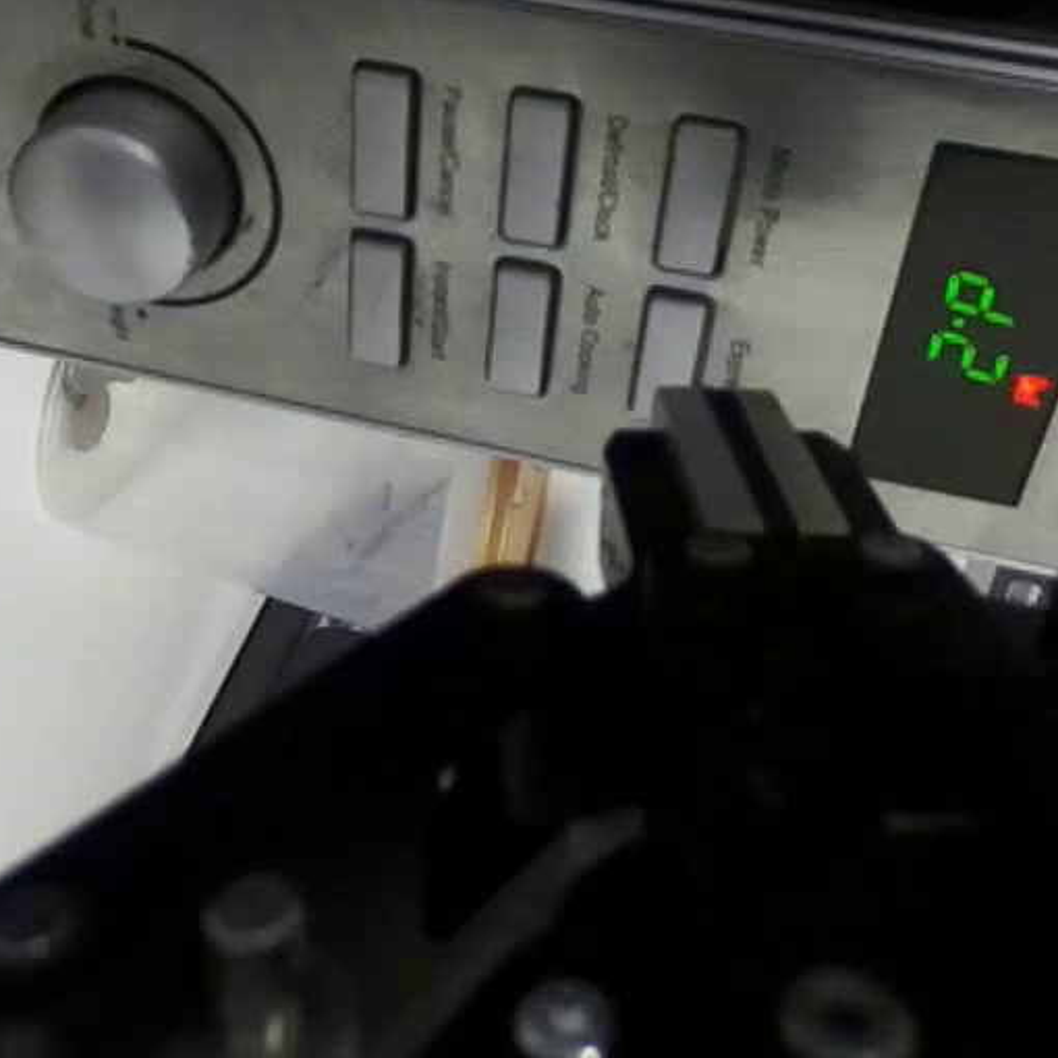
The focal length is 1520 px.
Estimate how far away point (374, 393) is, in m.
0.239
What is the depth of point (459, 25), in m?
0.193
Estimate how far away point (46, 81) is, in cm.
21.9
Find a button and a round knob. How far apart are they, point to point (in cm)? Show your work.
Button: at (708, 142), depth ≈ 19.1 cm
Round knob: at (127, 193), depth ≈ 21.6 cm
Offset in the image plane ≈ 7.9 cm
Depth offset = 21.6 - 19.1 = 2.5 cm
Straight-line distance = √(offset in the image plane² + depth offset²) = √(7.9² + 2.5²) = 8.3 cm
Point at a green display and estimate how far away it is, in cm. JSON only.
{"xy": [967, 283], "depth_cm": 19.3}
